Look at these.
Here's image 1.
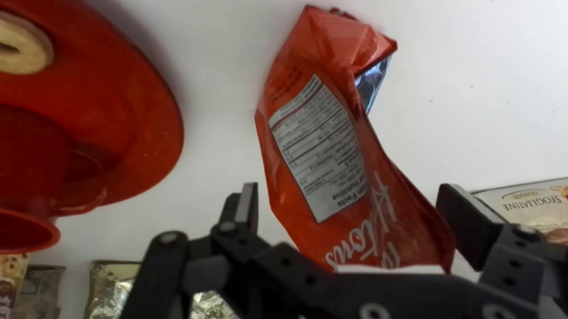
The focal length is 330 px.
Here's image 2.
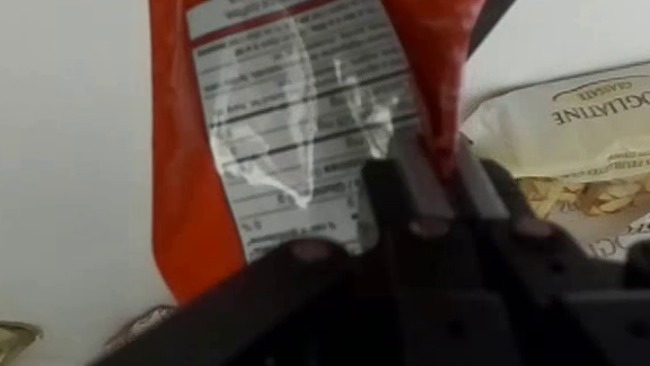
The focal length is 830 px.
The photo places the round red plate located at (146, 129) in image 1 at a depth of 25.8 cm.
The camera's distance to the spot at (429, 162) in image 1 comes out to 36.6 cm.
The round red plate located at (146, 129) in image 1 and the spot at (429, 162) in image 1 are 29.4 cm apart.
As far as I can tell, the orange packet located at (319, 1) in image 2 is 16.8 cm from the camera.
